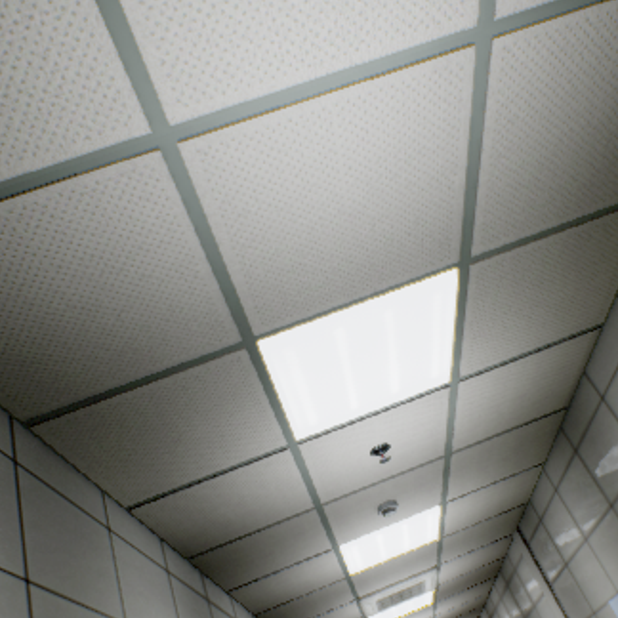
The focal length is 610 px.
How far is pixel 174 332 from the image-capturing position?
8.01 feet

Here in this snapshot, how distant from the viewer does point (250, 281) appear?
238 centimetres

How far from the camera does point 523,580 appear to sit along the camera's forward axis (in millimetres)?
7006

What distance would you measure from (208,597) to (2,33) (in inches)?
152

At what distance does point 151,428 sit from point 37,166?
4.58 ft

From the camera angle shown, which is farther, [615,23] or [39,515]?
[39,515]

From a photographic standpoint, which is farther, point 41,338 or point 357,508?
point 357,508

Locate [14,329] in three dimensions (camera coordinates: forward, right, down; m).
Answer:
(2.18, -1.00, 0.09)

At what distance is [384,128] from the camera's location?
2.08 m

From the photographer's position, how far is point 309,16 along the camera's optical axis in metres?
1.76

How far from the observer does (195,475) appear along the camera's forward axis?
3292mm

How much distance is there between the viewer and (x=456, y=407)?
147 inches

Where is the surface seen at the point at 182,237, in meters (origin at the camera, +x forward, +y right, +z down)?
(2.13, -0.41, -0.22)

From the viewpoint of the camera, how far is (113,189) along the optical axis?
193 centimetres

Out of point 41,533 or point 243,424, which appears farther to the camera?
point 243,424

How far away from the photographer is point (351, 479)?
13.2ft

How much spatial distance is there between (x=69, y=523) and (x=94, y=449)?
0.36 metres

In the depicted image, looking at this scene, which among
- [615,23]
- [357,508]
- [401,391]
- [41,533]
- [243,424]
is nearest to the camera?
[615,23]

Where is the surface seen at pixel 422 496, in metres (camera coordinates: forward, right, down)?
(4.72, 0.92, 1.53)

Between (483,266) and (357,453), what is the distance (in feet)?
5.06

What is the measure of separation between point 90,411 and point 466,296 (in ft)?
5.81

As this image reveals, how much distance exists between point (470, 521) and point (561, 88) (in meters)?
4.56

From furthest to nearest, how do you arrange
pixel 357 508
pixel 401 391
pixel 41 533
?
pixel 357 508 > pixel 401 391 > pixel 41 533
